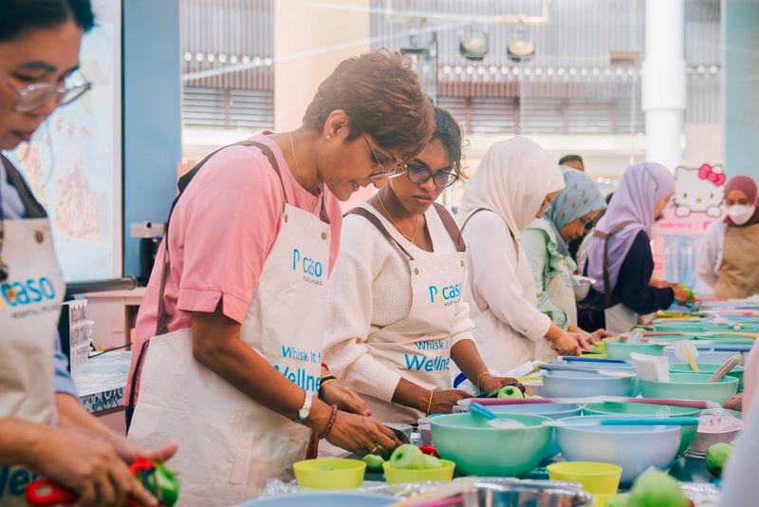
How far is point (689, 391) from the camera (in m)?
1.825
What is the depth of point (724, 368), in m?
2.029
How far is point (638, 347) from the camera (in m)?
2.682
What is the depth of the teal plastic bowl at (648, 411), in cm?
164.8
